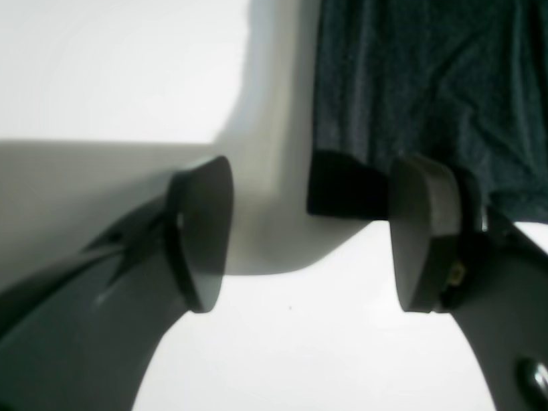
Looking at this photo, would you say the T-shirt located at (528, 92) is nearer to the camera than point (38, 59)? Write 1 for yes and 0 for no.
Answer:
1
How far do you reckon point (1, 147) is from the T-shirt located at (528, 92), in cm? Round it. Write numbers in words.
Answer:
Eighteen centimetres
For point (480, 380) and point (94, 186), which is farther from the camera?
Answer:
Point (94, 186)
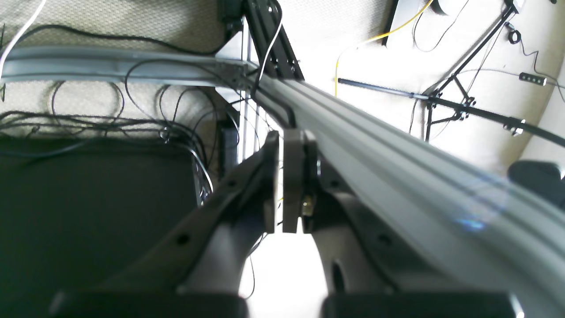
Looking at this photo, would you say point (419, 114) is nearer to the camera than point (112, 91)? Write 1 for yes and 0 for no.
Answer:
0
How far do you reckon the black stand located at (459, 106) is from point (168, 101), in cm? Round it. Write numbers in words.
Answer:
One hundred sixteen centimetres
For the black stand located at (459, 106) and point (228, 124), which is farther from the camera?
Answer:
The black stand located at (459, 106)
